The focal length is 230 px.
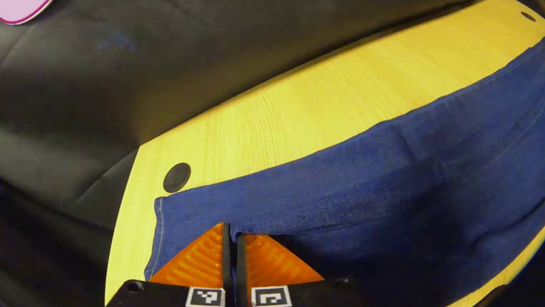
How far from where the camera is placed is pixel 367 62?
0.982 feet

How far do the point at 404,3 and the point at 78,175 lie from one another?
809 mm

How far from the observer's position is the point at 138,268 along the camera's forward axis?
232mm

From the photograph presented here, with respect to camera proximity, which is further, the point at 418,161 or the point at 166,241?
the point at 166,241

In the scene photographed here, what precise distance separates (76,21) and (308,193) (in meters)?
0.377

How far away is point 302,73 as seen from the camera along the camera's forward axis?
341mm

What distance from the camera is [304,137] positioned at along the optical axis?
26.9 centimetres

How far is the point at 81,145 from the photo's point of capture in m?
0.351

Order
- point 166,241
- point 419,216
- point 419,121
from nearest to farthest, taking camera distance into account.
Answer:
point 419,216
point 419,121
point 166,241

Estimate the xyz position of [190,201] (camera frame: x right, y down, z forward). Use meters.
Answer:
(-0.099, 0.070, 0.264)

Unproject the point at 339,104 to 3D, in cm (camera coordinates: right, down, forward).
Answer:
(8.7, -6.8, 27.7)

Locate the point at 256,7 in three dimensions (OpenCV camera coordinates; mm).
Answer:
(-14, -213, 239)

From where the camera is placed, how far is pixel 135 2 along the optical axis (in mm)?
183

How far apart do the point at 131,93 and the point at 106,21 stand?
145 millimetres

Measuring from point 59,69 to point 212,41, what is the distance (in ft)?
0.837

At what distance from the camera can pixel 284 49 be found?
31.1cm

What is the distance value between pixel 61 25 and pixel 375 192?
0.440m

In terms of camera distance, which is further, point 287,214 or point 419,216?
point 287,214

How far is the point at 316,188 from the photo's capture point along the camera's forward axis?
0.677ft

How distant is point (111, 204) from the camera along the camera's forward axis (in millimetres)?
496

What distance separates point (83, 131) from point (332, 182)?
44.1 centimetres

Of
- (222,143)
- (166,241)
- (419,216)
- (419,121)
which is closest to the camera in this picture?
(419,216)

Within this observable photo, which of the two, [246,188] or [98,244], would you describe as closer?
[246,188]
